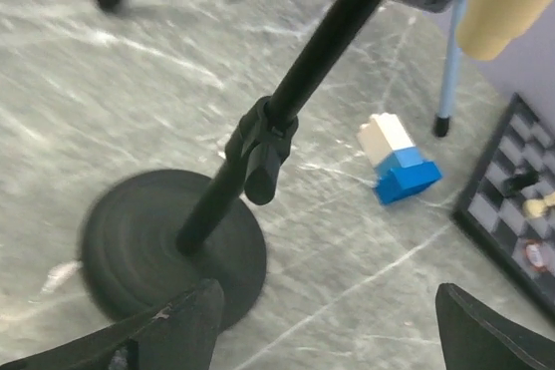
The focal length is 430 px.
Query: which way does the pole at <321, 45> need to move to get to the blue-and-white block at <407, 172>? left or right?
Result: right
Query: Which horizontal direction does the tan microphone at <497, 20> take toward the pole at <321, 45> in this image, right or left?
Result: left
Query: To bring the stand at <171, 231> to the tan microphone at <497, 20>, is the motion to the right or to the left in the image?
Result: right
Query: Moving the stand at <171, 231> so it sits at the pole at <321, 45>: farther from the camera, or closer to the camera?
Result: closer
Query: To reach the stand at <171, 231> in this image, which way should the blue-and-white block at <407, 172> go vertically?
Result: down
